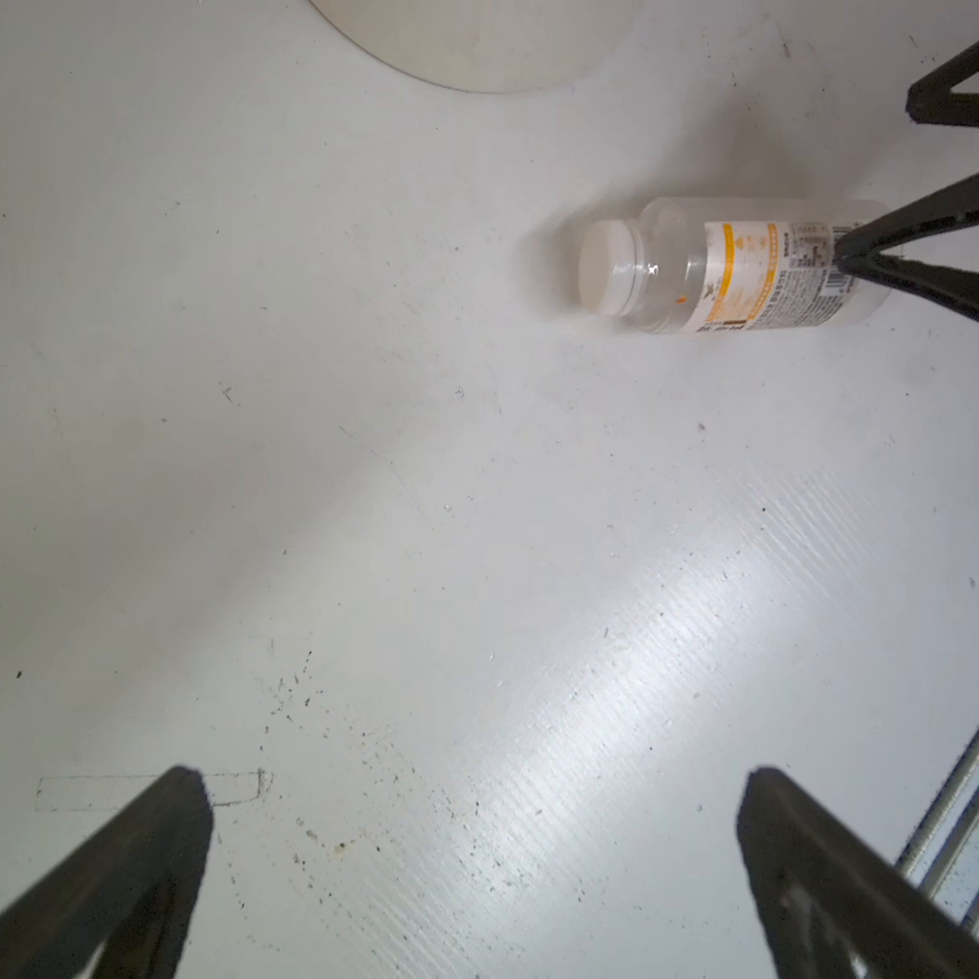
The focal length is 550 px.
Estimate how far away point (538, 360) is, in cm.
27.8
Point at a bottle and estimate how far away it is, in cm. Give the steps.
Position in the image: (715, 263)
Edges: (734, 198), (734, 330)
Size in the image = 330 - 198 = 132 px
Physical size ≈ 6.0 cm
Distance from the camera = focal length * physical size / size in the image = 550 * 6.0 / 132 = 25.0 cm
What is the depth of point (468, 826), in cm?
24.6
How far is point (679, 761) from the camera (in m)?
0.268
